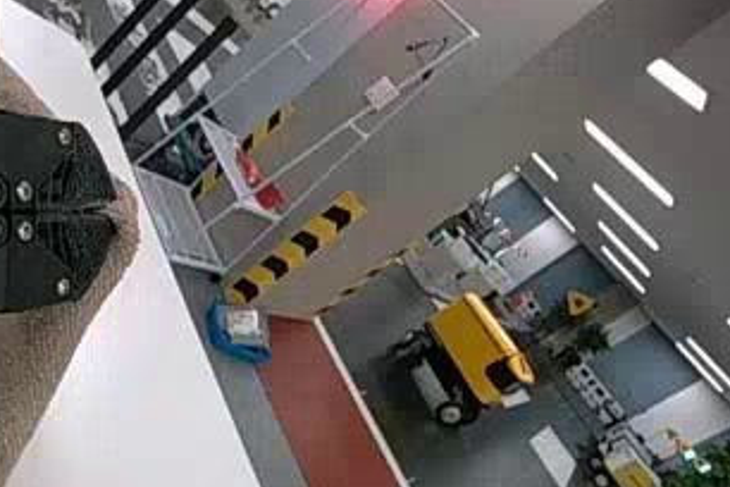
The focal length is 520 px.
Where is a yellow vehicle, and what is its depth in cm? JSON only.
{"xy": [466, 359], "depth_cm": 372.7}
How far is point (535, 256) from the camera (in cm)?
1311.2
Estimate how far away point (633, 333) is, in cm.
1222.1
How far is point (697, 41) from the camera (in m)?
2.94
